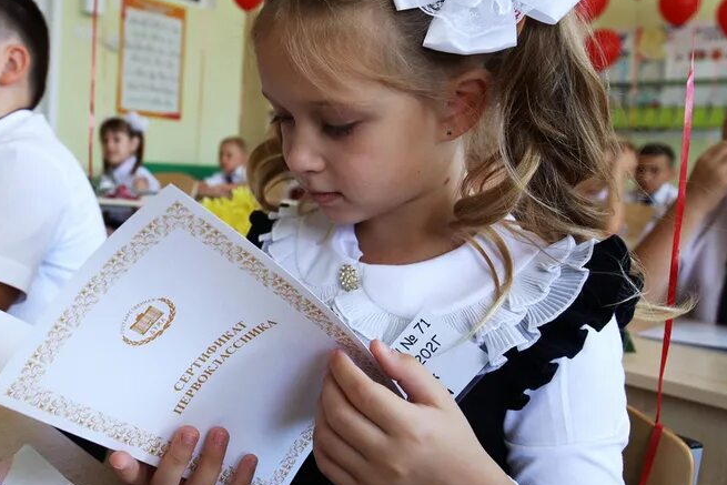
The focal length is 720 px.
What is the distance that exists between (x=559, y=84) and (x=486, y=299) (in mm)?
219

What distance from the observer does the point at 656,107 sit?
5469 mm

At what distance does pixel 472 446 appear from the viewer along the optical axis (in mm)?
459

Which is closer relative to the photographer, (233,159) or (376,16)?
(376,16)

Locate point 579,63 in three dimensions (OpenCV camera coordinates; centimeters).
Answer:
(20, -17, 68)

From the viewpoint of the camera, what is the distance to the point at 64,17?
4.15 metres

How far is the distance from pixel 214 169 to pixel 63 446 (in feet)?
15.9

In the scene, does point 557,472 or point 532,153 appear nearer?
point 557,472

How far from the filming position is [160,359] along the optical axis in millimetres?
443

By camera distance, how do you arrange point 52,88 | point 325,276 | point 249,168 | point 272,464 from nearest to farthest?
point 272,464, point 325,276, point 249,168, point 52,88

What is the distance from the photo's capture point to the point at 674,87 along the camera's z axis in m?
5.37

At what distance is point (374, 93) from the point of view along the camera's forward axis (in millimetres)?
585

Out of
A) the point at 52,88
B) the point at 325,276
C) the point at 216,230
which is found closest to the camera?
the point at 216,230

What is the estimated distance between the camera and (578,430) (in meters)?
0.58

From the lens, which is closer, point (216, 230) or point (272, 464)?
point (216, 230)

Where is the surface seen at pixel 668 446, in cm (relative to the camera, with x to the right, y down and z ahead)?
(28, 19, 71)

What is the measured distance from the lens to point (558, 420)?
0.58 metres

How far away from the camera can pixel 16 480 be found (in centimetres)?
47

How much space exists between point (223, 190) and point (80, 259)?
2.43 m

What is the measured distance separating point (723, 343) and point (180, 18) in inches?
173

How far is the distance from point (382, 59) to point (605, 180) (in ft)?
0.85

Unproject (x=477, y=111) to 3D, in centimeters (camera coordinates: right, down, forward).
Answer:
(10, -12, 66)

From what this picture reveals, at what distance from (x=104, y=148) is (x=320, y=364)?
3.92 meters
